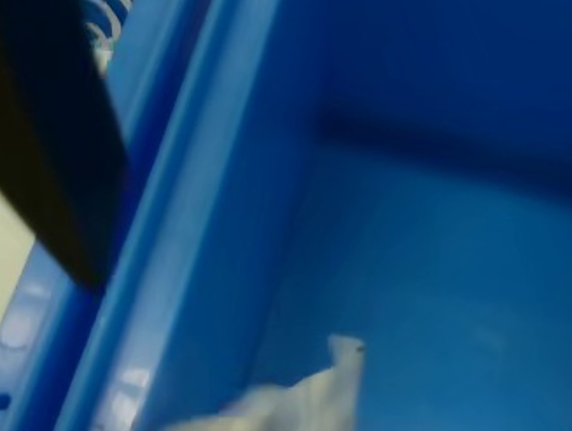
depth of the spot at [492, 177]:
351 mm.
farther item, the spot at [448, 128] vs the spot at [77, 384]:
The spot at [448, 128].
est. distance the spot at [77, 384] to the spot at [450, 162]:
202 mm.
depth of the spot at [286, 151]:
289 mm.
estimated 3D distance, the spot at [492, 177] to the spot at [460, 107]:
29 mm.
